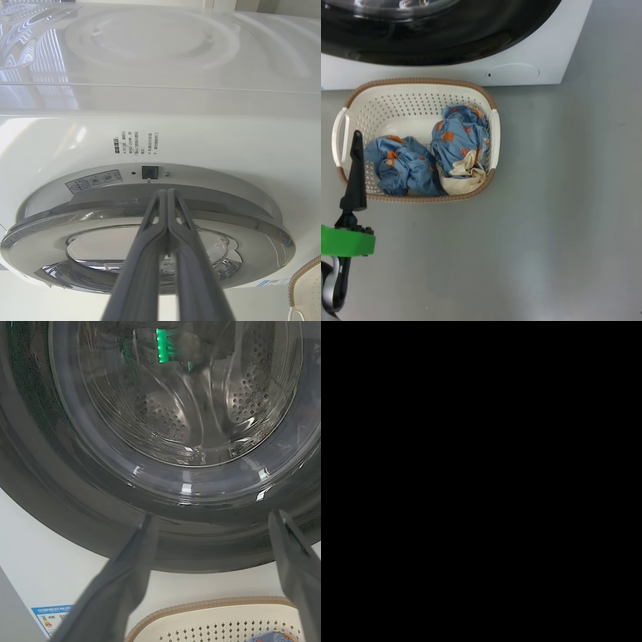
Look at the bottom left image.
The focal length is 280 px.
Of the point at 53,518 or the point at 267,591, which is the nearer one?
the point at 53,518

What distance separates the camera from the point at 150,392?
339 mm

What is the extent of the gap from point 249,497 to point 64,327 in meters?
0.264

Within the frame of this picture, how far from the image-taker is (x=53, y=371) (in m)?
0.296

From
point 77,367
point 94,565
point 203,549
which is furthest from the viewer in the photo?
point 94,565

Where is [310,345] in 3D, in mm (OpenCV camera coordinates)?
(155, -144, 267)

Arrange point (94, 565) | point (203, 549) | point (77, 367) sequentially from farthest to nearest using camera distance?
point (94, 565) → point (203, 549) → point (77, 367)

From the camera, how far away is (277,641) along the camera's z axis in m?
0.408

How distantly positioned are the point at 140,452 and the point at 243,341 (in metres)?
0.177

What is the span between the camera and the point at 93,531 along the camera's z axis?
1.158 feet

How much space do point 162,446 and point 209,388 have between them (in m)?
0.094

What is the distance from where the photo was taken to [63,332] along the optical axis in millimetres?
280

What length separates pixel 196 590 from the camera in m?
0.448

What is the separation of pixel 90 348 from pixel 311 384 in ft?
0.788

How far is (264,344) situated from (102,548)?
0.988ft

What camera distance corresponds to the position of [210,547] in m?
0.351

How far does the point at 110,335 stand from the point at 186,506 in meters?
0.205

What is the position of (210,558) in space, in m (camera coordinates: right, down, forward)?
(0.064, 0.098, 0.358)

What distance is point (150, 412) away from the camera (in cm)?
35.1

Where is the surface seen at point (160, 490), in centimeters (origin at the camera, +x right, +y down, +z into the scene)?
(0.1, 1.2, 36.4)

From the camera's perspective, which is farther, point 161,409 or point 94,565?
point 94,565

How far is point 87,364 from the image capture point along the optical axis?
1.003ft
